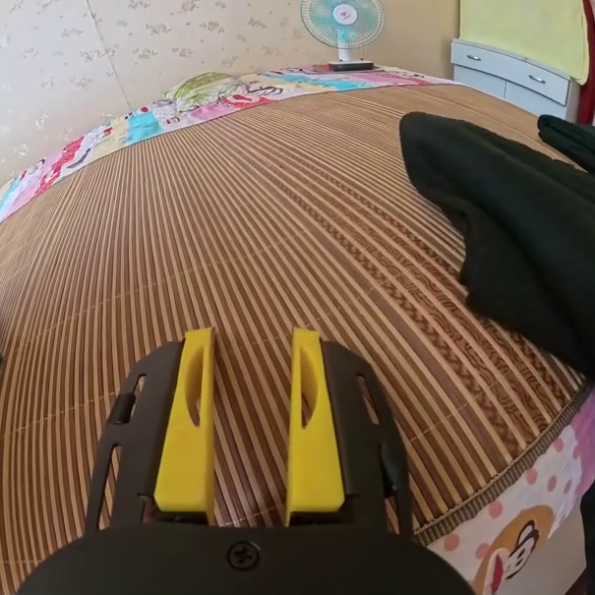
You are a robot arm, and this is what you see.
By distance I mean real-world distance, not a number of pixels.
The direct distance between the spot at [251, 201] and the spot at [77, 329] works out to 21.6 centimeters.
Seen from the camera, the spot at [445, 352] lies at a depth of 15.4 centimeters.
The spot at [251, 201] is more remote from the camera than the spot at [433, 315] by 11.9 centimeters.
